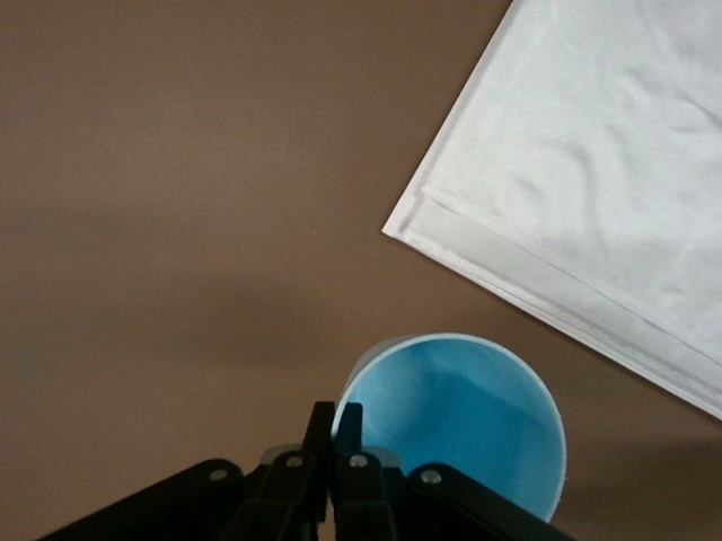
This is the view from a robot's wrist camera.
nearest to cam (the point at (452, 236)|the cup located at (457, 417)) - The cup located at (457, 417).
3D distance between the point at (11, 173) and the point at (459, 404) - 15.3 in.
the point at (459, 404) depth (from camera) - 7.8 in.
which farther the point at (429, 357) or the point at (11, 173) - The point at (11, 173).
